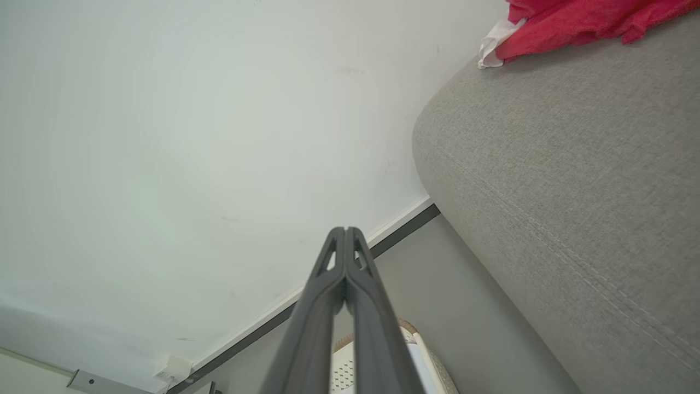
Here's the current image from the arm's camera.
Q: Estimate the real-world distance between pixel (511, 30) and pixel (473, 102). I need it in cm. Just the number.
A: 7.8
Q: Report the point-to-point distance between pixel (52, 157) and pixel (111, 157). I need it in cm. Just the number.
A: 11.9
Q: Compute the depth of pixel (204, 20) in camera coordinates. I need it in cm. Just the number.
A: 43.6
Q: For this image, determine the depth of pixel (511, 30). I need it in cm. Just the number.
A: 27.2
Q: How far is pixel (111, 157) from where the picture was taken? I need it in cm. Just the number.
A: 52.9
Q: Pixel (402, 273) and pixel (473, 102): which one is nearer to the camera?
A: pixel (473, 102)
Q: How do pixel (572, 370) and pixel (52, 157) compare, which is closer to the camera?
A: pixel (572, 370)
